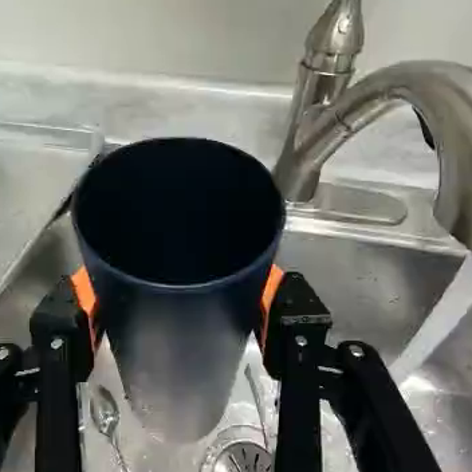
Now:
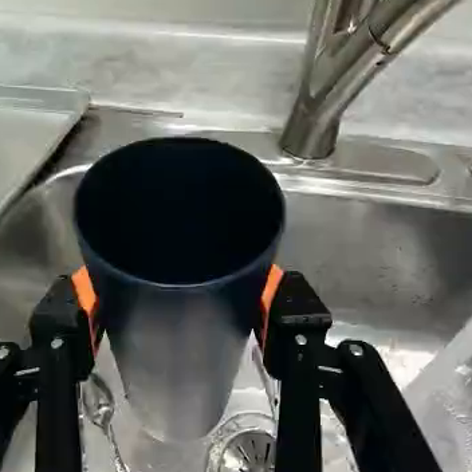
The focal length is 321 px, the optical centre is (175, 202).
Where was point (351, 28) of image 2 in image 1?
[326, 102]
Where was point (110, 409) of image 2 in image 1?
[115, 419]
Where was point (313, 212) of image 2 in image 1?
[297, 248]
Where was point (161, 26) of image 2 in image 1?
[168, 79]
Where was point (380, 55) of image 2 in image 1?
[344, 132]
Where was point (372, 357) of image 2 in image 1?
on the gripper
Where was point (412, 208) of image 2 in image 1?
[382, 246]
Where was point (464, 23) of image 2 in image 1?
hidden
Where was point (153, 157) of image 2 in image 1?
moved
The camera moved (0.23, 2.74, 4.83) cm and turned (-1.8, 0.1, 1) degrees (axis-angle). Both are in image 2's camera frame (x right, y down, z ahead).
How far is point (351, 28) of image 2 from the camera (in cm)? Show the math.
Match in image 1: (326, 102)
Lens distortion: small
With the camera's turn undone = (326, 102) rotated by (1.8, -0.1, -1) degrees = (325, 88)
Parallax in y = 88 - 28 = 60 px
Pixels from centre = 88 - 202 = -114 px
Depth = (focal length × move down - pixels from centre × move ahead) / parallax = (321 × 2.74 - (-114) × 4.83) / 60 = (879.54 - (-550.62)) / 60 = 1430.16 / 60 = 23.8 cm
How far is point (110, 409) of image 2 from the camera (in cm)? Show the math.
Match in image 1: (115, 419)
Lens distortion: small
With the camera's turn undone = (115, 419) rotated by (1.8, -0.1, -1) degrees = (119, 406)
Parallax in x = 119 - 110 = 9 px, too small to triangulate
Depth ≈ 35.5 cm
